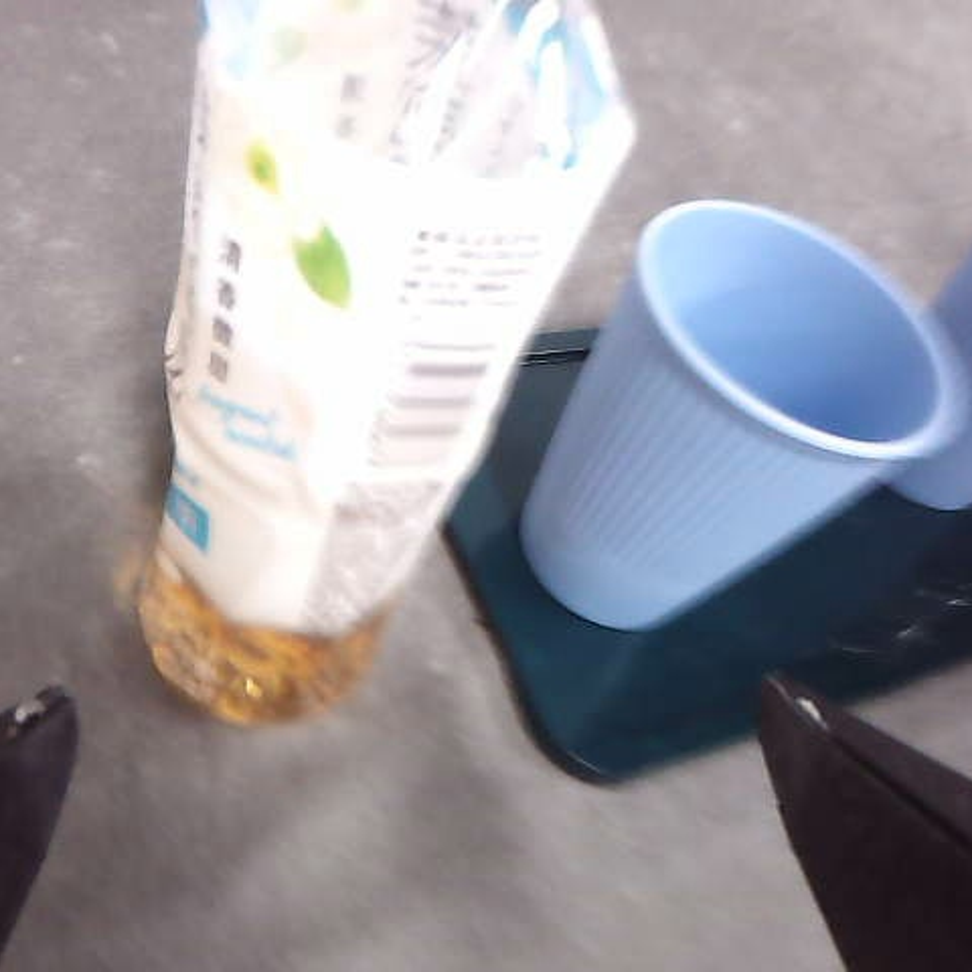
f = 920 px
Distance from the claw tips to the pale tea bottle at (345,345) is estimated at 5.3 cm.
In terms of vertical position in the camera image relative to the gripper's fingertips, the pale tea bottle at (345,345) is further up.
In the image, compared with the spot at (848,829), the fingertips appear higher.
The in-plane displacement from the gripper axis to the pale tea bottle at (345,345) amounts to 1.2 cm left and 4.4 cm up.
